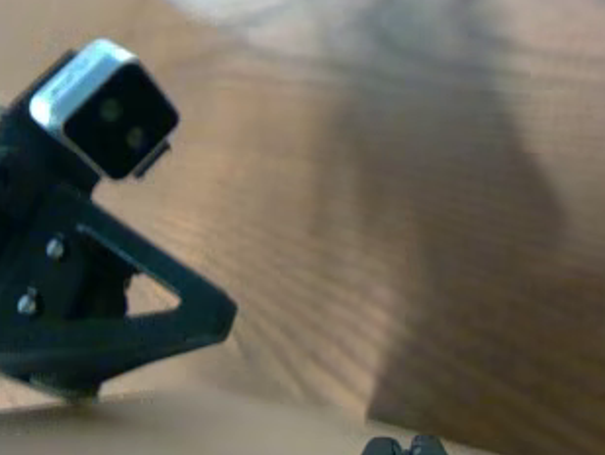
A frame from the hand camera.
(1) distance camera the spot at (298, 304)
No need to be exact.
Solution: That's 41 centimetres.
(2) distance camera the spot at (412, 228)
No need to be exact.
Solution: That's 35 centimetres.
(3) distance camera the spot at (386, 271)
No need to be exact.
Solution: That's 35 centimetres.
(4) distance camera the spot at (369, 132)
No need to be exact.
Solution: That's 41 centimetres.
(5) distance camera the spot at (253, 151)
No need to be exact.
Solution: That's 52 centimetres.
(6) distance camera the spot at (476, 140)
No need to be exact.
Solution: That's 33 centimetres.
